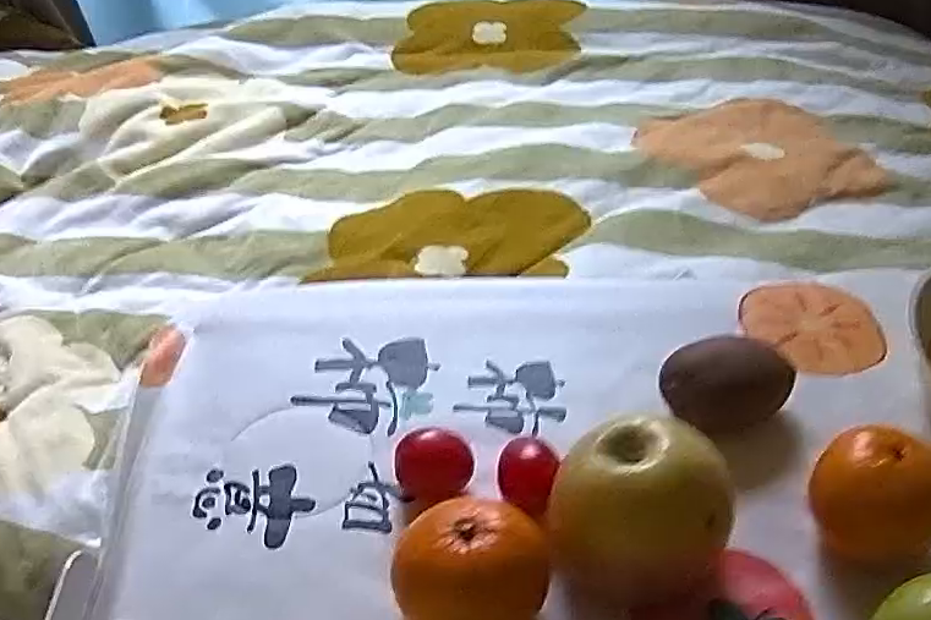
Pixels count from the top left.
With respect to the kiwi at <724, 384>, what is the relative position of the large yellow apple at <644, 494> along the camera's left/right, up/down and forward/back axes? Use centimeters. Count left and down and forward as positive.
[5.5, 4.3, -7.8]
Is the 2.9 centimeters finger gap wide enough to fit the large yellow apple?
No.
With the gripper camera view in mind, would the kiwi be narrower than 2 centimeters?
No.
